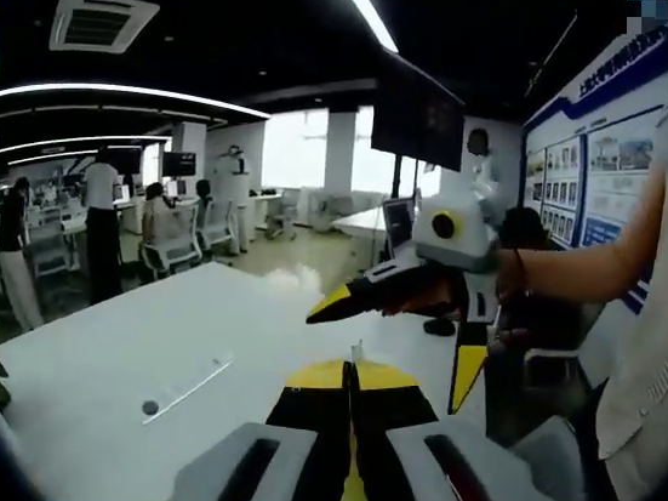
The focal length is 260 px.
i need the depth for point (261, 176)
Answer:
5.61 meters
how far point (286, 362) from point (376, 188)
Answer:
4.49 meters
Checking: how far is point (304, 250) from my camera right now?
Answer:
4.02 meters
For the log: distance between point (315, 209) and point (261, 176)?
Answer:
1.73 meters
